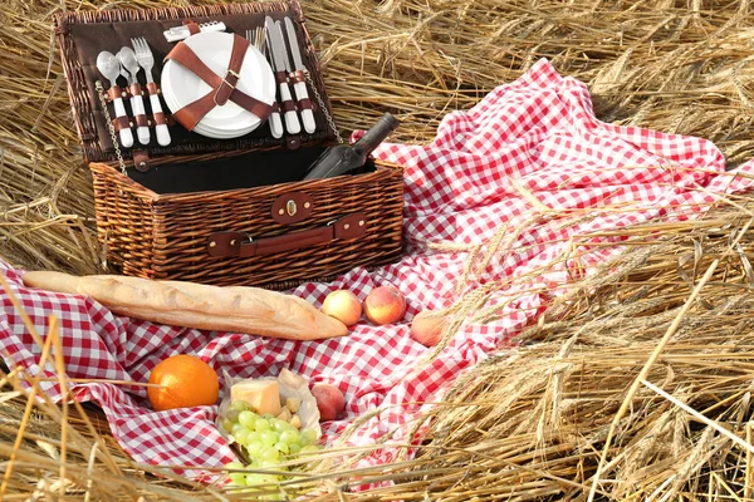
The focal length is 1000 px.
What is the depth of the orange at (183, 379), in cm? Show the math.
Opposite edges: (147, 383), (219, 383)
Physical size across the view: about 16.4 cm
Size in pixels = 219 - 147 = 72 px
Distance = focal length * physical size / size in pixels = 1000 * 16.4 / 72 = 227.8 cm
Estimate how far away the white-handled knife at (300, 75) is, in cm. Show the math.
Opposite edges: (289, 17), (309, 134)
Physical size across the view: about 39.0 cm
Size in pixels = sqrt((309 - 289)^2 + (134 - 17)^2) = 119 px
Distance = focal length * physical size / size in pixels = 1000 * 39.0 / 119 = 327.7 cm
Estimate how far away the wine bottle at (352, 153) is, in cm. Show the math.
Opposite edges: (303, 179), (398, 121)
Physical size across the view: about 33.3 cm
Size in pixels = sqrt((398 - 303)^2 + (179 - 121)^2) = 111 px
Distance = focal length * physical size / size in pixels = 1000 * 33.3 / 111 = 300.0 cm
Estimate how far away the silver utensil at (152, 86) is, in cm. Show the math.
Opposite edges: (139, 37), (167, 145)
Physical size across the view: about 34.3 cm
Size in pixels = sqrt((167 - 139)^2 + (145 - 37)^2) = 112 px
Distance = focal length * physical size / size in pixels = 1000 * 34.3 / 112 = 306.2 cm
